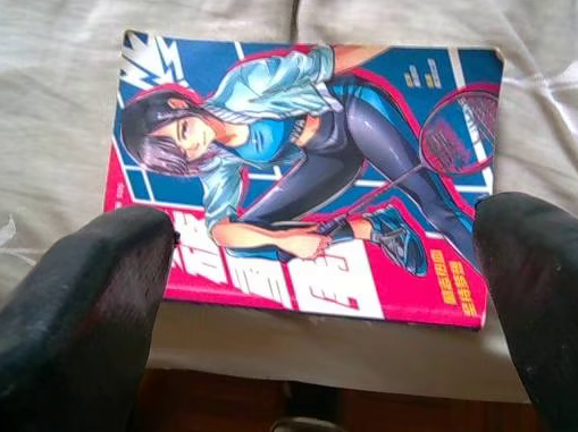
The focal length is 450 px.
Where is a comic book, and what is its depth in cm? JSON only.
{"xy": [318, 172], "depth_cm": 24.8}
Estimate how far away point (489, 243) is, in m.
0.094
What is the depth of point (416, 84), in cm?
24.4
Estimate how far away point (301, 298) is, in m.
0.245
